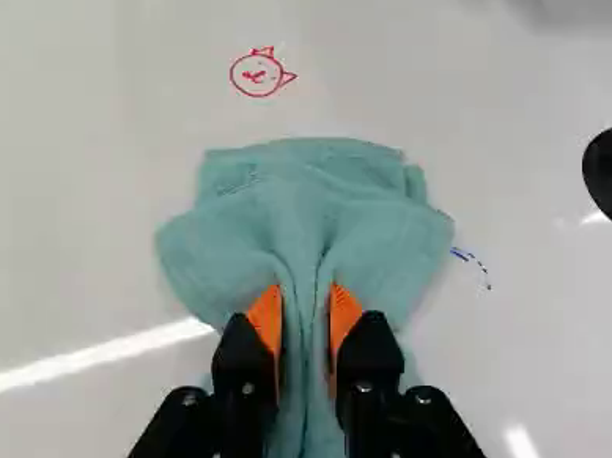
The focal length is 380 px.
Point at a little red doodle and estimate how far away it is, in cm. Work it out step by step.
Location: (260, 73)
Edge pixels: (236, 89), (277, 60)
Size in pixels = √((277 - 236)² + (89 - 60)²) = 50 px
Physical size ≈ 4.0 cm
Distance = focal length · physical size / size in pixels = 380 · 4.0 / 50 = 30.4 cm
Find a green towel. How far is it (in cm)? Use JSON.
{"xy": [306, 214], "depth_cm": 20.9}
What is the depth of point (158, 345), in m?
0.212
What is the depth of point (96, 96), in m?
0.278
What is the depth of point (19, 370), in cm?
20.7
